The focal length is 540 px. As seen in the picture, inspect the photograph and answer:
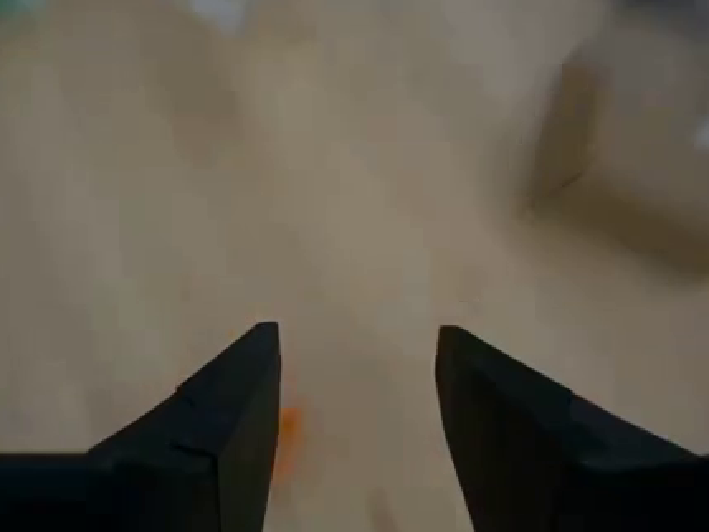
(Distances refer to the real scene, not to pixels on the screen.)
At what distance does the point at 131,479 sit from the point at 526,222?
29.0 centimetres

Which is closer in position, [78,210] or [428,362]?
[78,210]

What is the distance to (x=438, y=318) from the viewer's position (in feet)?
0.899

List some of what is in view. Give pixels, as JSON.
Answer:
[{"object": "orange band", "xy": [288, 430]}]

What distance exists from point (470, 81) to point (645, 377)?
18.8 centimetres

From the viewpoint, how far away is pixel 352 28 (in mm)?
303

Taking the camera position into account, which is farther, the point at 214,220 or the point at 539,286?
the point at 539,286

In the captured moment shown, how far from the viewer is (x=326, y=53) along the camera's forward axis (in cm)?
29.3

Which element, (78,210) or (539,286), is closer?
(78,210)

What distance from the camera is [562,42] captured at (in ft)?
1.134

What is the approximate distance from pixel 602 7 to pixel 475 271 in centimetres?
21.3

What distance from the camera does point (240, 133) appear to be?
26.7 centimetres

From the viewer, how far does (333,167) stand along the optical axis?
0.911 feet

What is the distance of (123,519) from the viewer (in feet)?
0.121

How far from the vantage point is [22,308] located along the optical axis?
0.714 ft

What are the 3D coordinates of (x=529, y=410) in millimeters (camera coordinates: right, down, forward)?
(22, 19, 72)

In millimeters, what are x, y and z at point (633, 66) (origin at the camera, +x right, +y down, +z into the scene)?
(141, -101, 285)

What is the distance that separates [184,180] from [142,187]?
0.020 metres
